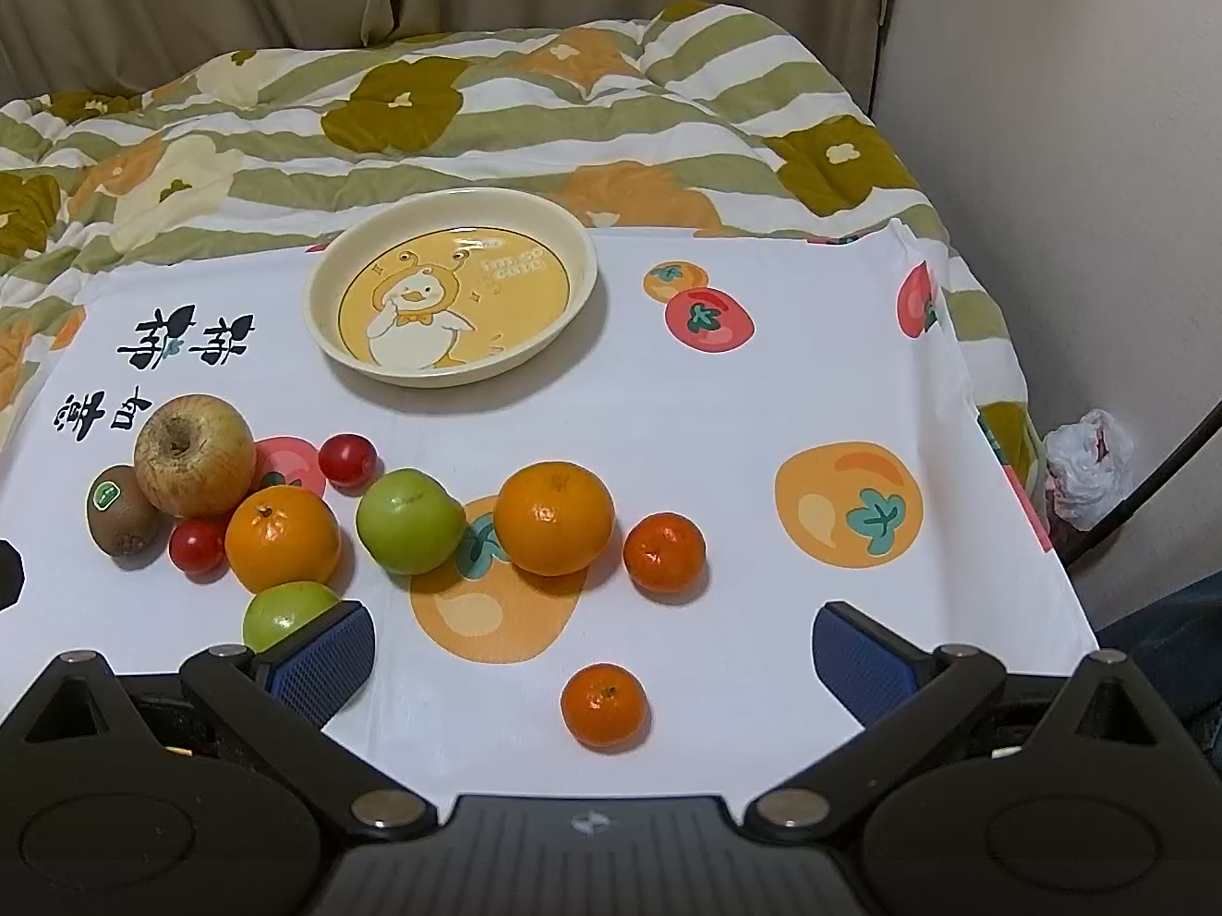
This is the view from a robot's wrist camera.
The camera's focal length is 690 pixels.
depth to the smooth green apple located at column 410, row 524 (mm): 318
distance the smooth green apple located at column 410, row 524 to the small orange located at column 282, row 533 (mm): 65
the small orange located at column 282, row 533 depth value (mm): 311
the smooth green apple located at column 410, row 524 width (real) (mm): 51
